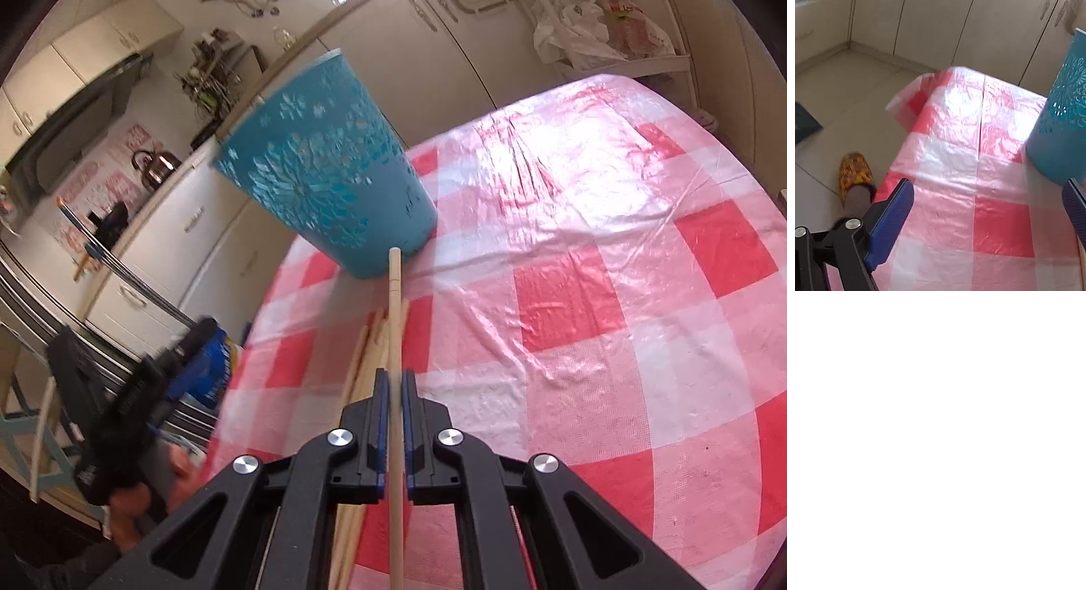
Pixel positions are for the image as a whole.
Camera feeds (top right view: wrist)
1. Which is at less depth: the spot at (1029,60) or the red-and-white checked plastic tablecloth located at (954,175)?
The red-and-white checked plastic tablecloth located at (954,175)
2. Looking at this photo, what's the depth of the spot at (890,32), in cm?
108.5 cm
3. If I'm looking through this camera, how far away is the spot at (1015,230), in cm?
17.1 cm
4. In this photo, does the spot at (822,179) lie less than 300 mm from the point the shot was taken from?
No
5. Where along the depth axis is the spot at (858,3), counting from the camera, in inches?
40.4 in
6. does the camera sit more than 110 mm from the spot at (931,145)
Yes
